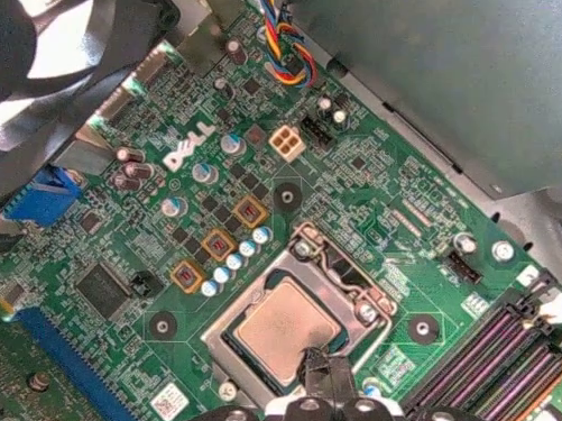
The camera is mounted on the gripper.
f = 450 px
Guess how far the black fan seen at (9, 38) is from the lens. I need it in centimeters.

about 10.3 centimeters

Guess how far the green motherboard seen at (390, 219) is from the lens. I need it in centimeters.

about 18.3 centimeters

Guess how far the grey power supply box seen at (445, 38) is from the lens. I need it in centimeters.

about 11.4 centimeters

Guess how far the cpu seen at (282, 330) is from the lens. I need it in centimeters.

about 17.8 centimeters

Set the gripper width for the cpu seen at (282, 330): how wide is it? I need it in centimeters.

about 3.3 centimeters

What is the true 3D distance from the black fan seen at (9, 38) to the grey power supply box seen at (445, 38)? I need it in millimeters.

about 106 millimeters

